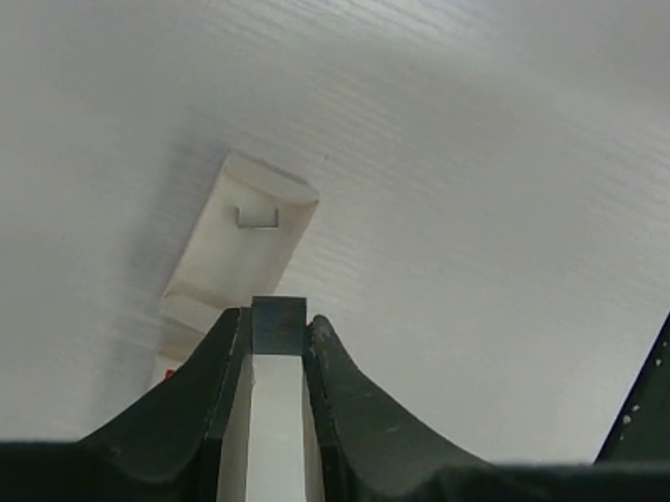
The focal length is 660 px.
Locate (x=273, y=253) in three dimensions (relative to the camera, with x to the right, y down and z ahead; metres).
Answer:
(-0.020, 0.001, 0.206)

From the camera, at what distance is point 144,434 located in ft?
0.26

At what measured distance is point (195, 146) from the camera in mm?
197

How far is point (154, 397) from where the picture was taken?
3.67 inches

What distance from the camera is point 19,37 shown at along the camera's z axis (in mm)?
181

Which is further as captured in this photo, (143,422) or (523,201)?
(523,201)

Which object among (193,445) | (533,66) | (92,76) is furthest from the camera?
(533,66)

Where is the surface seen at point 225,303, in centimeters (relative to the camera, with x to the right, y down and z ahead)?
(-3.5, 1.7, 20.6)

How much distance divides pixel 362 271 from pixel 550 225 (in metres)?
0.07

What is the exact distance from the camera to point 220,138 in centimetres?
19.8

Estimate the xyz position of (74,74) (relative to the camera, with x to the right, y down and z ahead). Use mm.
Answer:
(-77, -52, 186)

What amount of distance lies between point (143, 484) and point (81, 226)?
16.8cm

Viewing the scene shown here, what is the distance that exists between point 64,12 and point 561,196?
16.8 centimetres

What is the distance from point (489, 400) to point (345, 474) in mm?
182

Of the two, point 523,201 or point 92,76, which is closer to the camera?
point 92,76

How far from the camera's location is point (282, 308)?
0.14 metres

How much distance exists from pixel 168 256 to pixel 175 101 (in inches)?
1.89

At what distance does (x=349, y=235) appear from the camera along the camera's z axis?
21.2 centimetres

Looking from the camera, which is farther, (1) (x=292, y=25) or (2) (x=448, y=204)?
(2) (x=448, y=204)

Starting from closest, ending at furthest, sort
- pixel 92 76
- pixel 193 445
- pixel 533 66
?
pixel 193 445 < pixel 92 76 < pixel 533 66

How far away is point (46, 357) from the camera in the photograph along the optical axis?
0.651ft

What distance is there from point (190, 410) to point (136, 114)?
12.8 cm

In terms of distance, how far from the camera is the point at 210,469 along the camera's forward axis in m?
0.07
